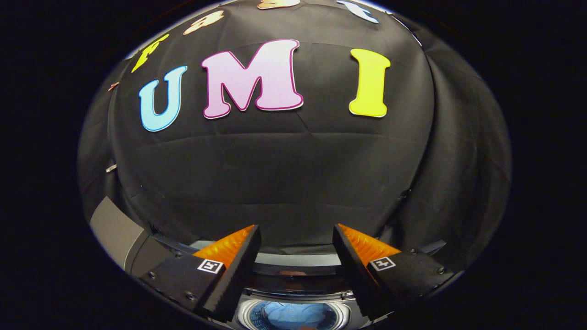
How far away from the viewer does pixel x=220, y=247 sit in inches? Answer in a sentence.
That's 3.6 inches.
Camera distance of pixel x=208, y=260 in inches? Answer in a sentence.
Pixel x=208, y=260 sits about 2.6 inches away.
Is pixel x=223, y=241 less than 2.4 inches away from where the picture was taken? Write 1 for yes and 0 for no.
0
